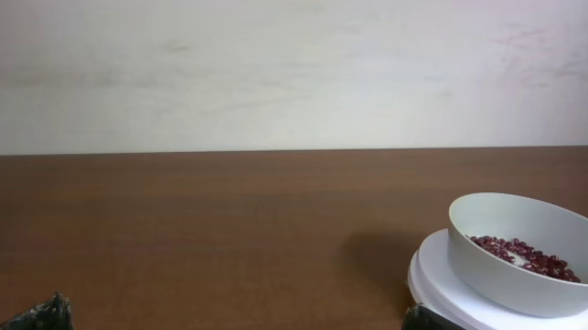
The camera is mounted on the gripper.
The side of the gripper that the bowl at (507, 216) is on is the right.
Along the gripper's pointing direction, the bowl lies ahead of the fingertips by 213 millimeters.
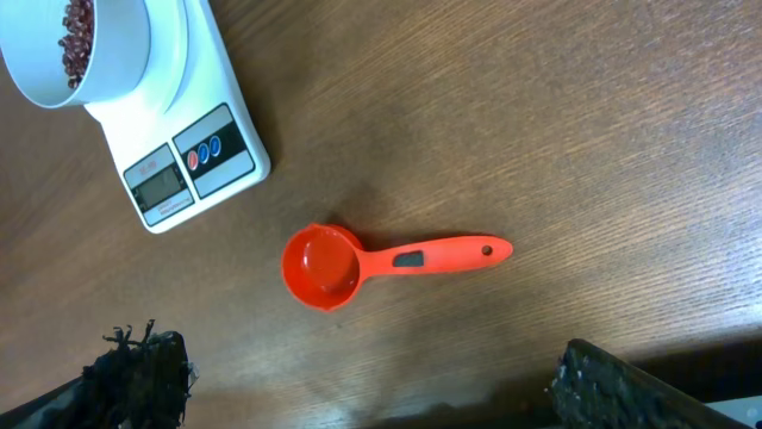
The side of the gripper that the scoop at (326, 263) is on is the left.
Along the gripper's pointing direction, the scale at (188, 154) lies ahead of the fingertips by 235 millimeters.
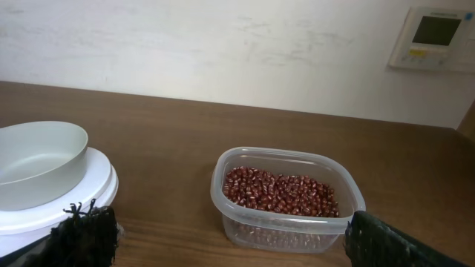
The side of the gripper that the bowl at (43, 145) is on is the left.
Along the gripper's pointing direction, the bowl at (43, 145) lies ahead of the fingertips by 199 millimeters.
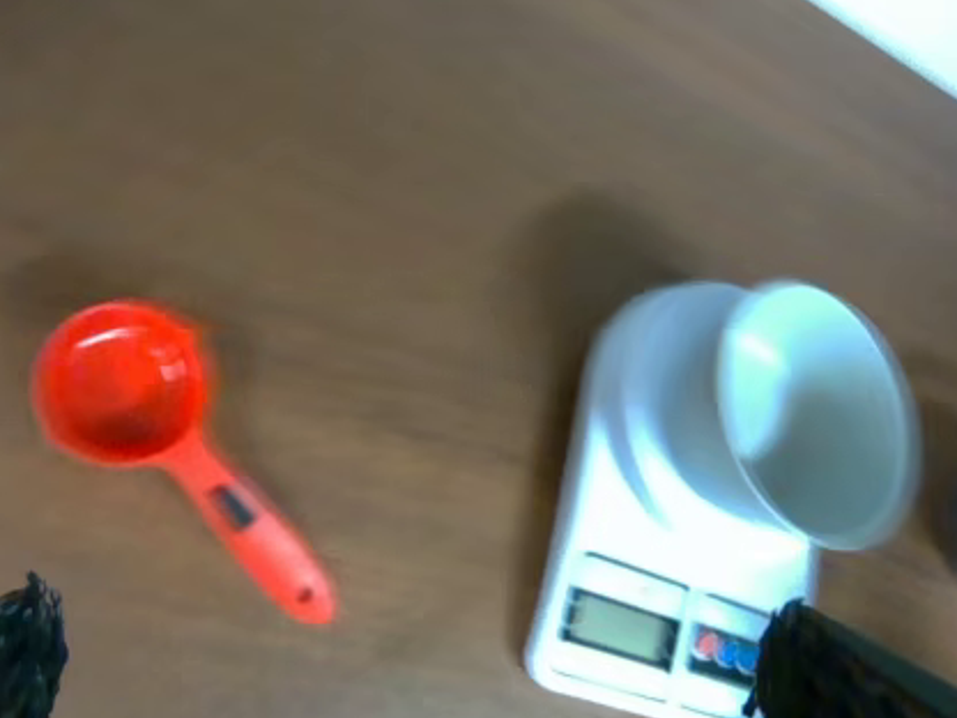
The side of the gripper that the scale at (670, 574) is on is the right.
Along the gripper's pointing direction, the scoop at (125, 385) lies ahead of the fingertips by 182 millimeters.
